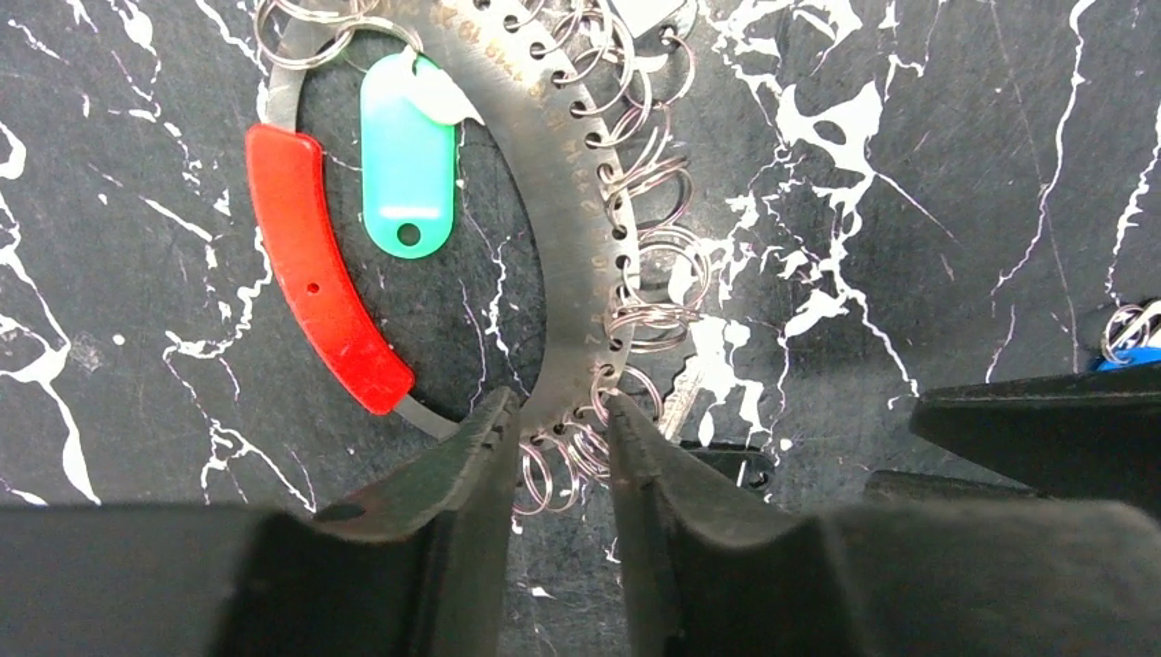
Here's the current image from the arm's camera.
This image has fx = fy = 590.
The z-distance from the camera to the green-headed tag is 0.145 m.
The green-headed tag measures 0.023 m across.
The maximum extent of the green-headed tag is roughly 0.050 m.
